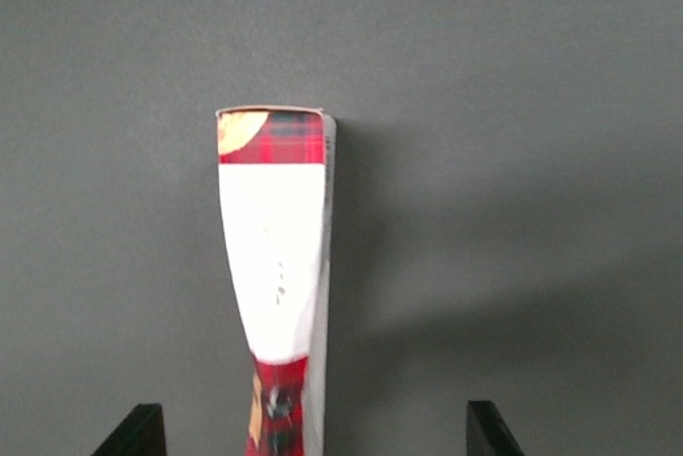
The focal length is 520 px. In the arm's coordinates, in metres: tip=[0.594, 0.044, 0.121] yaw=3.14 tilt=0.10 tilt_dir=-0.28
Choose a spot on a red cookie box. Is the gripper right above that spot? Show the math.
Red cookie box: at (277, 326)
Where the gripper would land: (346, 307)
Gap right in the image ~ -0.015 m
Gap up in the image ~ 0.019 m, after correcting for the viewing angle (in raw pixels, the point is below the landing spot)
Image right, in the arm's axes = (cos(yaw), sin(yaw)) = (cos(3.14), sin(3.14)) = (-1.000, 0.002)
Image up, in the arm's axes = (-sin(yaw), cos(yaw)) = (-0.002, -1.000)
Move = gap right * image right + gap up * image up = -0.015 * (-1.000, 0.002) + 0.019 * (-0.002, -1.000) = (0.015, -0.019) m
Goal = tip + move = (0.594, 0.044) + (0.015, -0.019) = (0.609, 0.025) m
Length of the move = sqrt(0.015**2 + (-0.019)**2) = 0.024 m
Lined up (within 0.02 m)? 0.024 >= 0.02, so no
